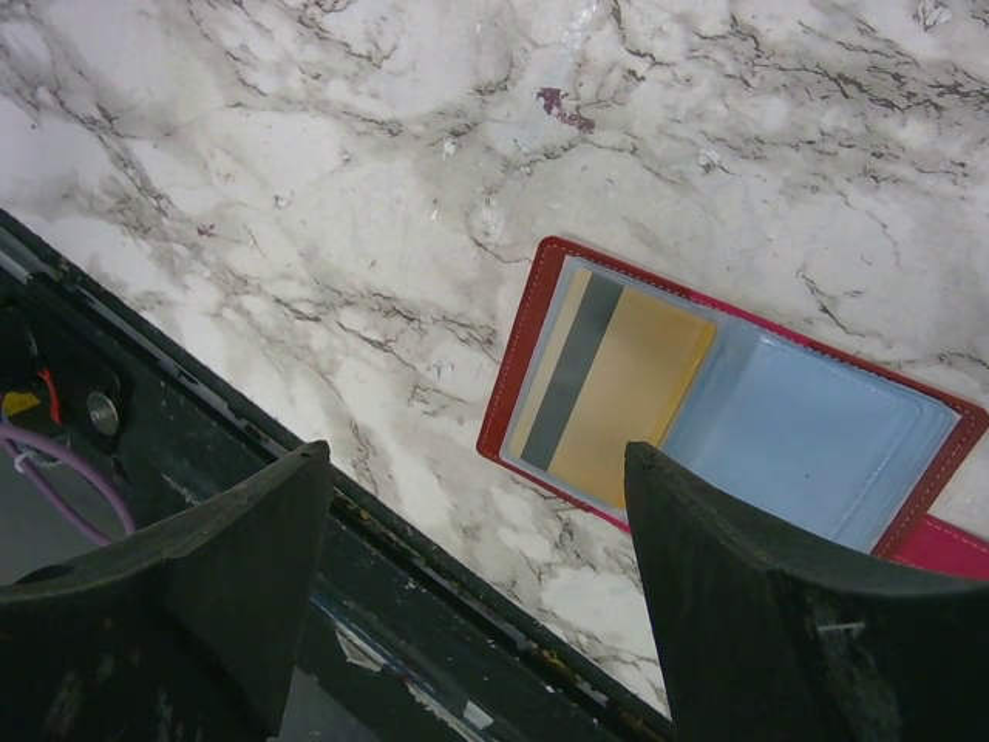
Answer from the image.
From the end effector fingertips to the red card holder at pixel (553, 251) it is eleven centimetres.
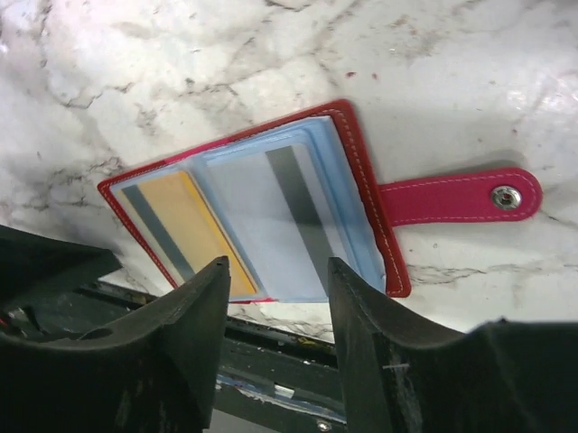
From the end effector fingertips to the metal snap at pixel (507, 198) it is nine centimetres.
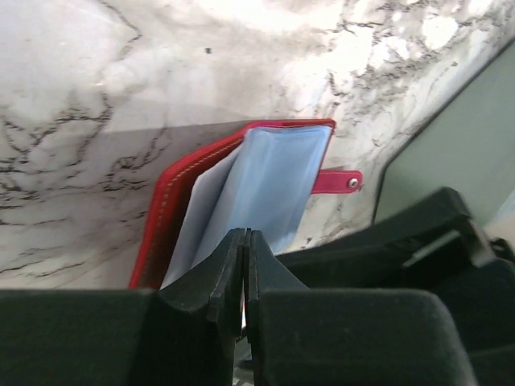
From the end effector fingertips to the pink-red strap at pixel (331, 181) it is thirteen centimetres.
